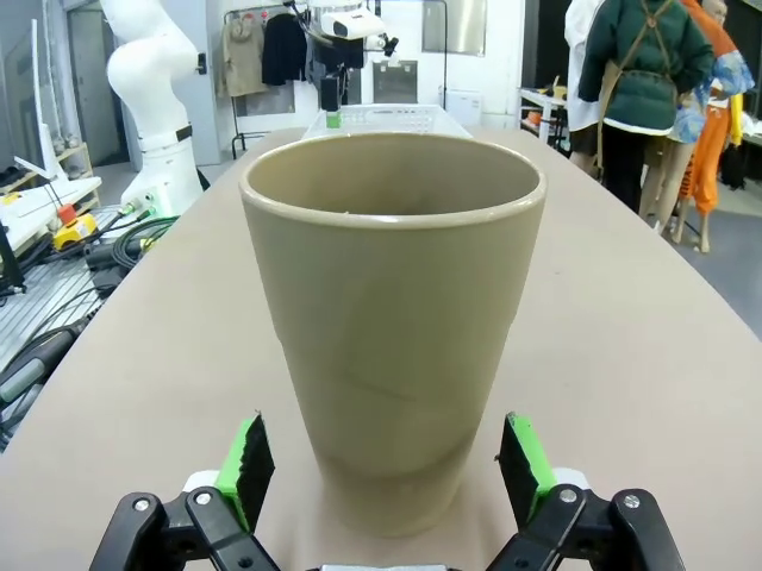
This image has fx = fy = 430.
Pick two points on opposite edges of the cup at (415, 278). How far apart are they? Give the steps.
Actual size ~ 12.9 cm
Edges: (378, 133), (463, 462)
Apparent size = sqrt((463 - 378)**2 + (462 - 133)**2) = 340 px
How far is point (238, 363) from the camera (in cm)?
28.3
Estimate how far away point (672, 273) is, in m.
0.380
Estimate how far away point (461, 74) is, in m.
3.604
